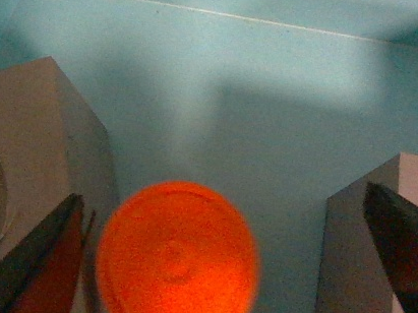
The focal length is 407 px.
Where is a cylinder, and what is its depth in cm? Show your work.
Location: (176, 258)
Endpoints: (96, 263), (259, 263)
Apparent span = 259 - 96 = 163 px
Actual span ~ 4.5 cm
Depth = focal length * actual span / apparent span = 407 * 4.5 / 163 = 11.2 cm
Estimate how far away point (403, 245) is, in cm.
8.6
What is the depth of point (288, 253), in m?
0.194
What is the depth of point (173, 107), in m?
0.229
